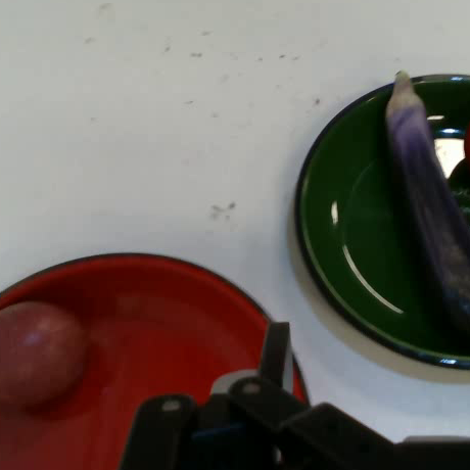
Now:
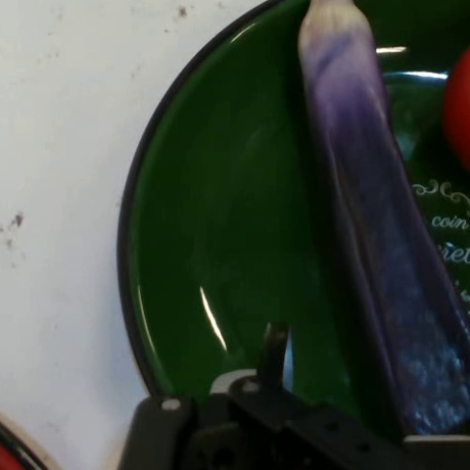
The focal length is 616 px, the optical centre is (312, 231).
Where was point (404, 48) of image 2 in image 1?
[443, 116]
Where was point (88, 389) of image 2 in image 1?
[273, 291]
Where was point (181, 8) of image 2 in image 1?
[317, 100]
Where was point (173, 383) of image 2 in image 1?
[325, 275]
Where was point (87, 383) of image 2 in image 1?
[272, 288]
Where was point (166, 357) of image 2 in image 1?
[321, 264]
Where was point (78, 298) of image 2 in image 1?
[266, 246]
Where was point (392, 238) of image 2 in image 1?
[438, 206]
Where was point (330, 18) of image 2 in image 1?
[403, 101]
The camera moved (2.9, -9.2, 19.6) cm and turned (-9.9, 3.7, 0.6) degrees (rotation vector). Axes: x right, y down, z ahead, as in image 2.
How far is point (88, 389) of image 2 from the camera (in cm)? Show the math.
Match in image 1: (273, 291)
Lens distortion: small
Without the rotation = (273, 291) rotated by (9.9, -3.7, -0.6) degrees = (233, 185)
Parallax in y = 185 - 389 = -204 px
Pixels from centre = 185 - 231 = -46 px
Depth = (focal length * move down - pixels from centre * move ahead) / parallax = (616 * (-9.2) - (-46) * 19.6) / (-204) = (-5667.2 - (-901.6)) / (-204) = -4765.6 / (-204) = 23.4 cm
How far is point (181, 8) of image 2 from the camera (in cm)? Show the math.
Match in image 1: (317, 100)
Lens distortion: small
Without the rotation = (317, 100) rotated by (9.9, -3.7, -0.6) degrees = (274, -17)
Parallax in x = 274 - 181 = 93 px
Pixels from centre = 274 - 312 = -38 px
Depth = (focal length * move right - pixels from centre * move ahead) / parallax = (616 * 2.9 - (-38) * 19.6) / 93 = (1786.4 - (-744.8)) / 93 = 2531.2 / 93 = 27.2 cm
